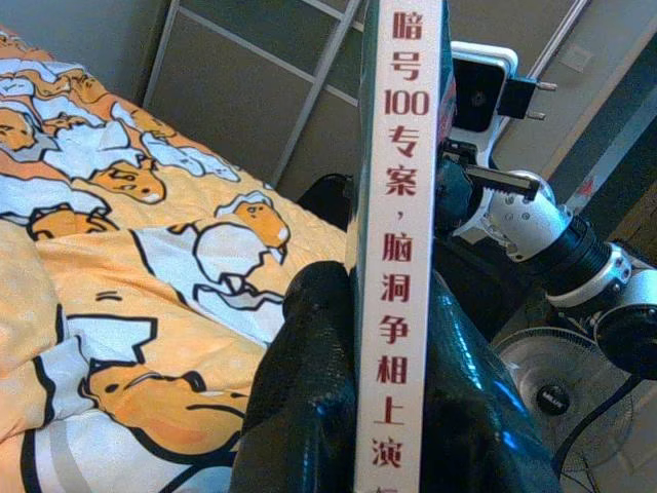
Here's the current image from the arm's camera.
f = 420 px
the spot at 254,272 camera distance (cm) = 56.5
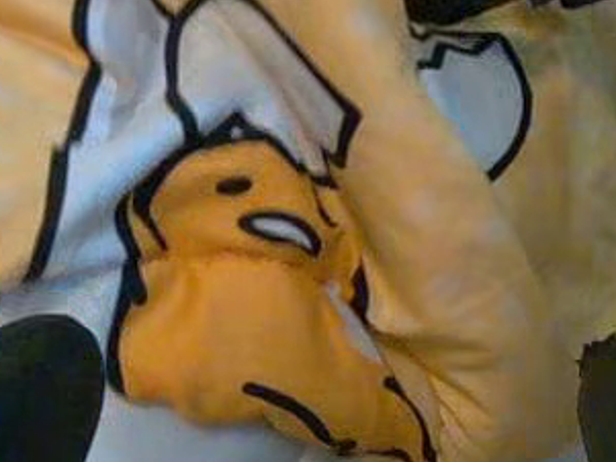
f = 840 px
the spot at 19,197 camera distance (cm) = 26.9
